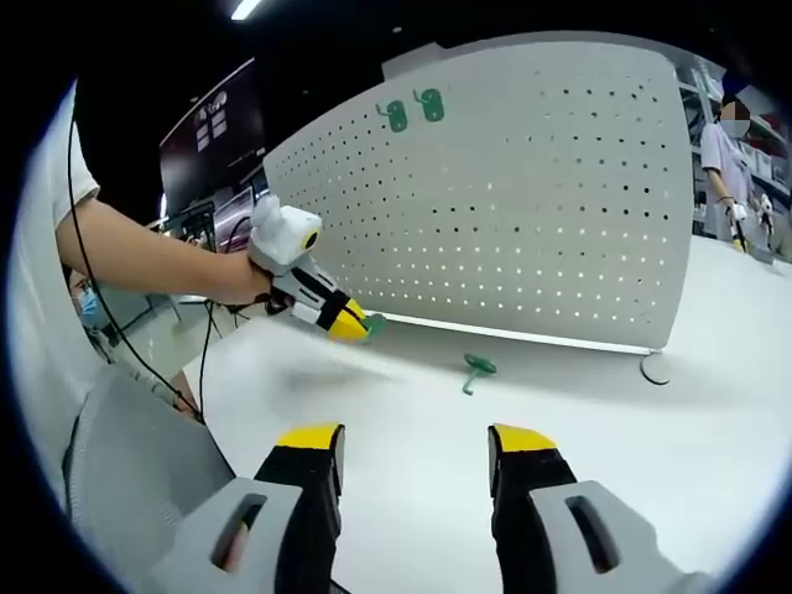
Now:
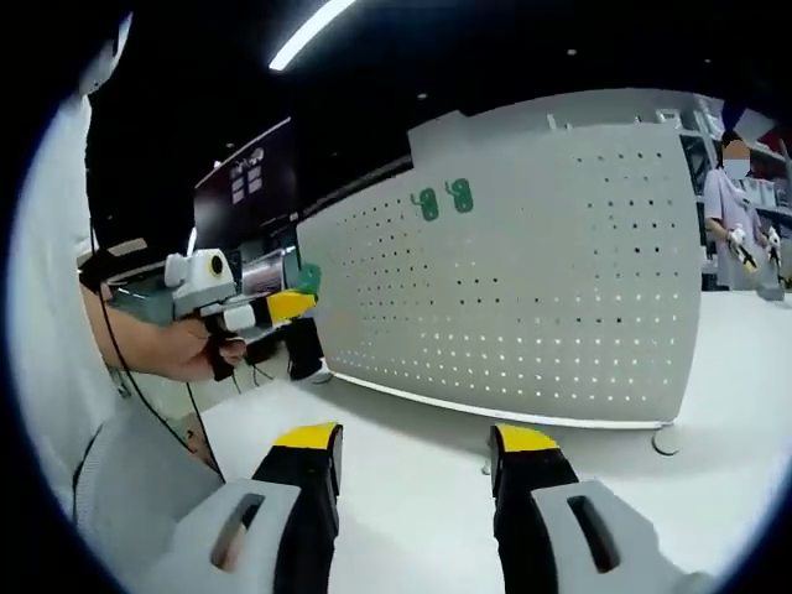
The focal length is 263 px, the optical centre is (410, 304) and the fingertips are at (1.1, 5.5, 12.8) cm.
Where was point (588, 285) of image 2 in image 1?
[571, 210]
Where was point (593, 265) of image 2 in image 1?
[576, 191]
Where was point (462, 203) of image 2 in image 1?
[432, 112]
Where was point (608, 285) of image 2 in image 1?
[592, 214]
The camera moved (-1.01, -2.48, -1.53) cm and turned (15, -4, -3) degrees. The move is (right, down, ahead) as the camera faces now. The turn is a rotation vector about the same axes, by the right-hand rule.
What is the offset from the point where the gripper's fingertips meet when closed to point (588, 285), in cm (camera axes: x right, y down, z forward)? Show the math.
In image 1: (571, 210)
Lens distortion: too large to triangulate
Depth by eye: about 24.5 cm
Right of the camera: about 19.9 cm
Down from the camera: about -2.2 cm
Offset = (right, down, depth) - fingertips = (19.9, -2.2, 24.5) - (1.1, 5.5, 12.8) = (18.8, -7.7, 11.7) cm
Between the fingers? no
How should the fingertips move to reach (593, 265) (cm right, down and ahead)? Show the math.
In image 1: (576, 191)
Lens distortion: too large to triangulate
Depth by eye: about 23.7 cm
Right of the camera: about 20.2 cm
Down from the camera: about -4.3 cm
Offset = (right, down, depth) - fingertips = (20.2, -4.3, 23.7) - (1.1, 5.5, 12.8) = (19.1, -9.8, 10.9) cm
Between the fingers? no
